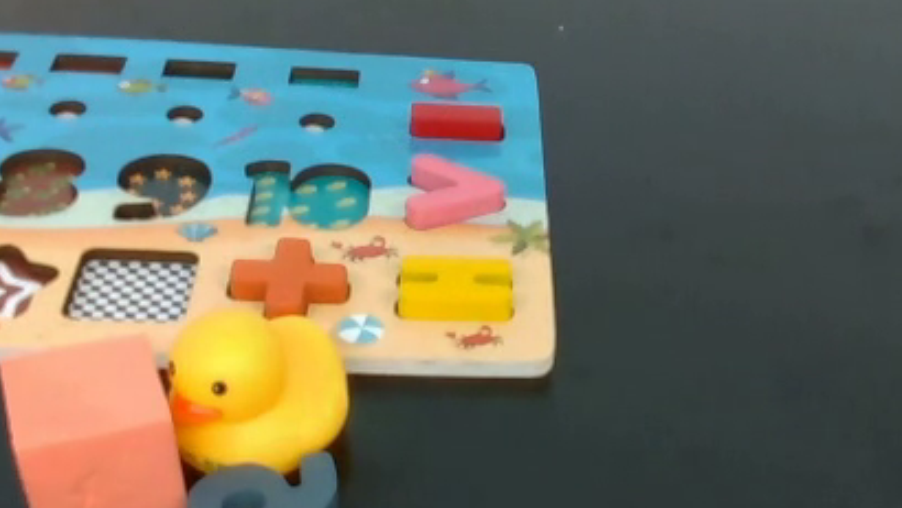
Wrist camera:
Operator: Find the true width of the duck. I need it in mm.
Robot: Around 41 millimetres.
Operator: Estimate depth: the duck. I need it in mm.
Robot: Around 297 millimetres.
